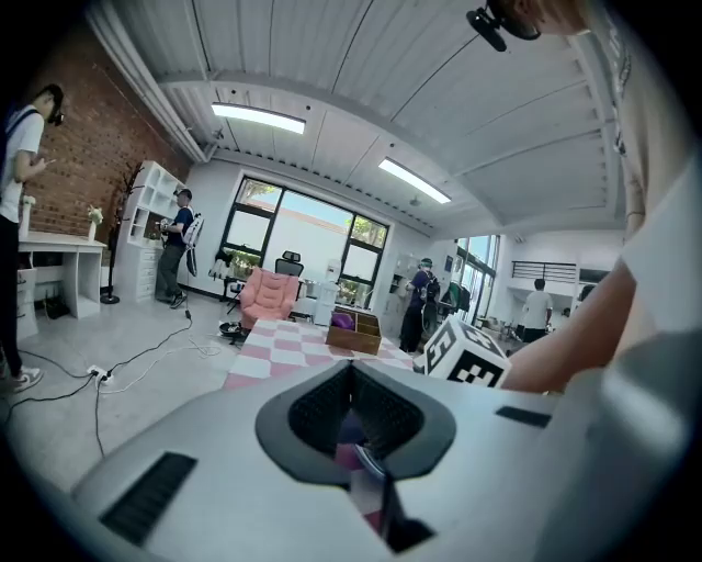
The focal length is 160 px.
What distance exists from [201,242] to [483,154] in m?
4.712

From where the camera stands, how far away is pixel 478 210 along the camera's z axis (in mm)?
2569

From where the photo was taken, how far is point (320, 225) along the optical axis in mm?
3582

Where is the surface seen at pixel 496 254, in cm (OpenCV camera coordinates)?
(523.8, -93.5, 477.0)

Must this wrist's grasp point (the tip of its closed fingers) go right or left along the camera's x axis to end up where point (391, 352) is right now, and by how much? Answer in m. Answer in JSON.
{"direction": "right", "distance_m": 0.157}

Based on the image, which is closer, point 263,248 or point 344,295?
point 263,248

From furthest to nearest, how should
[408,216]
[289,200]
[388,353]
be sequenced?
[408,216], [289,200], [388,353]

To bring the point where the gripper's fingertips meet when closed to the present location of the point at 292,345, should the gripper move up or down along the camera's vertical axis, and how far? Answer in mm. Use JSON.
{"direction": "down", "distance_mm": 152}

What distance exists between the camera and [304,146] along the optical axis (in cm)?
221.4

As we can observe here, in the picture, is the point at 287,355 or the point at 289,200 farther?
the point at 289,200

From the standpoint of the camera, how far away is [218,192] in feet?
8.313

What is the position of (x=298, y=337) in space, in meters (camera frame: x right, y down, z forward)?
(-0.182, 0.204, 0.556)

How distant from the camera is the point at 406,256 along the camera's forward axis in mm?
3484

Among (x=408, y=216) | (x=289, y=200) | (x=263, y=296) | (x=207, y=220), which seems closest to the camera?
(x=263, y=296)

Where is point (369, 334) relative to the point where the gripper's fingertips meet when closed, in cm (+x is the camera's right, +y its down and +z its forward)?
(6.7, 16.0, 52.1)

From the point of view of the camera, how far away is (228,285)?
9.230 ft

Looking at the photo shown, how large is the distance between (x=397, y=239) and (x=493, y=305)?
434.1 centimetres

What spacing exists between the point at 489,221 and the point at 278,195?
4.428 meters

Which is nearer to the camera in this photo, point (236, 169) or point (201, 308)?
point (201, 308)

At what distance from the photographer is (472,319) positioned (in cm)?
483.7

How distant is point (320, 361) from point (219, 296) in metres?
3.366

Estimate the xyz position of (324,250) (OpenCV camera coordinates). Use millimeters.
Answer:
(-586, -662, 3666)

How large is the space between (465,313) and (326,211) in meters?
5.222

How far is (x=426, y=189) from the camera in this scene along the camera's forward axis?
6.713ft

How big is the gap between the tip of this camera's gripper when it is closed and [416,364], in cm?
12.5

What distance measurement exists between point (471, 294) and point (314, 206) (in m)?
5.324

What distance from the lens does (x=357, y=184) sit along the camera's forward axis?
310.8cm
